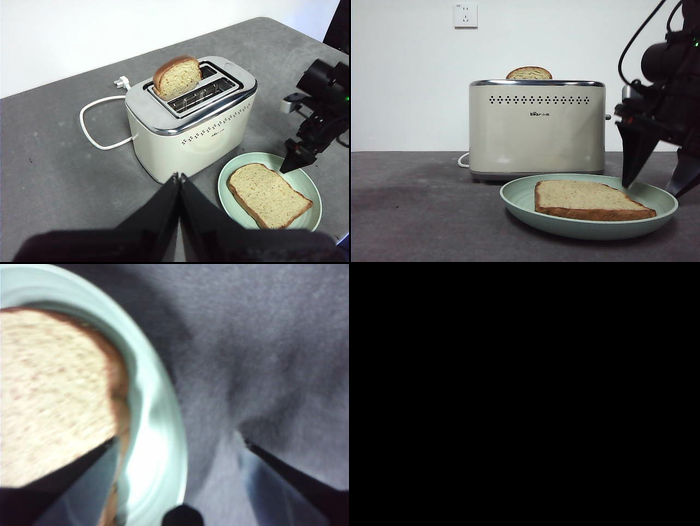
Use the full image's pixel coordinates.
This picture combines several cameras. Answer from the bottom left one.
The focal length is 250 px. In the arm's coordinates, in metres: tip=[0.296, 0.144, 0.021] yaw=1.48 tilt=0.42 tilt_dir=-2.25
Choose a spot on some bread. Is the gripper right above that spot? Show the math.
Bread: pixel (49, 390)
Where the gripper would land: (180, 440)
Offset right in the image ≈ -0.080 m
Offset up in the image ≈ 0.024 m
Image right, in the arm's axes = (cos(yaw), sin(yaw)) = (cos(1.48), sin(1.48)) = (0.091, 0.996)
Image up, in the arm's axes = (-sin(yaw), cos(yaw)) = (-0.996, 0.091)
Move = offset right * image right + offset up * image up = -0.080 * (0.091, 0.996) + 0.024 * (-0.996, 0.091) = (-0.031, -0.077) m
Target = tip + move = (0.296, 0.144) + (-0.031, -0.077) = (0.265, 0.067) m
Distance to move = sqrt((-0.031)^2 + (-0.077)^2) = 0.083 m
Lined up (within 0.02 m)? 0.083 >= 0.02, so no
